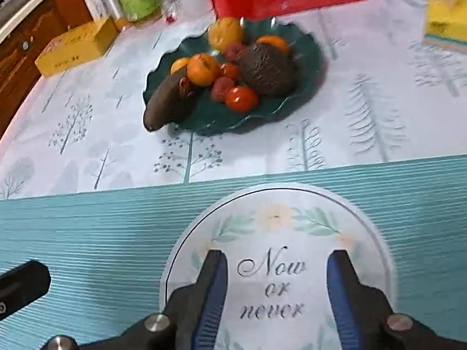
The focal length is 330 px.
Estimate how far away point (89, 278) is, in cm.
29.1
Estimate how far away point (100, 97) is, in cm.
48.2
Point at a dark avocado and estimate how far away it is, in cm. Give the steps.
Pixel: (267, 71)
Edges: (240, 55), (294, 87)
Apparent span = sqrt((294 - 240)**2 + (87 - 55)**2) = 63 px
Physical span ~ 7.2 cm
Depth = focal length * physical span / apparent span = 330 * 7.2 / 63 = 37.7 cm
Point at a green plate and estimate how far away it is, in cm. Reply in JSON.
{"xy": [212, 118], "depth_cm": 38.8}
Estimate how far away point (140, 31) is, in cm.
60.4
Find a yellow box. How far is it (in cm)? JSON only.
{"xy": [85, 43], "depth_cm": 54.8}
